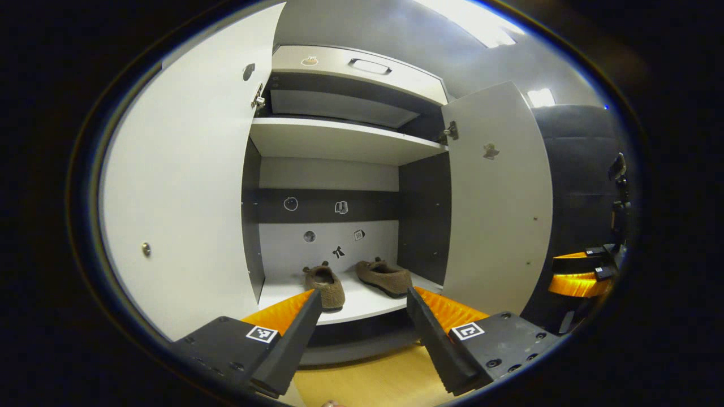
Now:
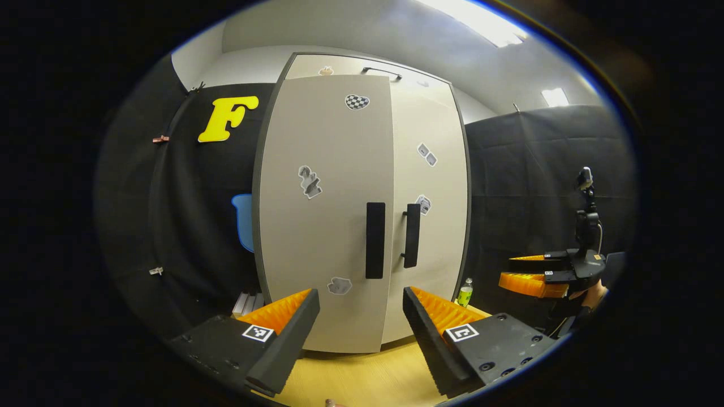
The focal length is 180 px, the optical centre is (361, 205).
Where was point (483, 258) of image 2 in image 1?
hidden
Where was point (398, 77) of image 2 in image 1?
[388, 69]
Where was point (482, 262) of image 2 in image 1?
hidden
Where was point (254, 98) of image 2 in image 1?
hidden
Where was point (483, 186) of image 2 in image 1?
hidden
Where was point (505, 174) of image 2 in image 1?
hidden
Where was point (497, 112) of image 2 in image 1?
hidden
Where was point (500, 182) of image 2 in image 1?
hidden
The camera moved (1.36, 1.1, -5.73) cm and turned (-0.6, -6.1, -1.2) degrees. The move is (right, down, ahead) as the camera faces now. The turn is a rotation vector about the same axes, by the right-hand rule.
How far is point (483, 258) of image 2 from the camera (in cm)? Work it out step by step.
Match in image 1: hidden, so can't triangulate
Estimated depth ≈ 102.1 cm
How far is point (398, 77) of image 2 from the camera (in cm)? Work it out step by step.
Match in image 1: (388, 69)
Lens distortion: too large to triangulate
Estimated depth ≈ 40.6 cm
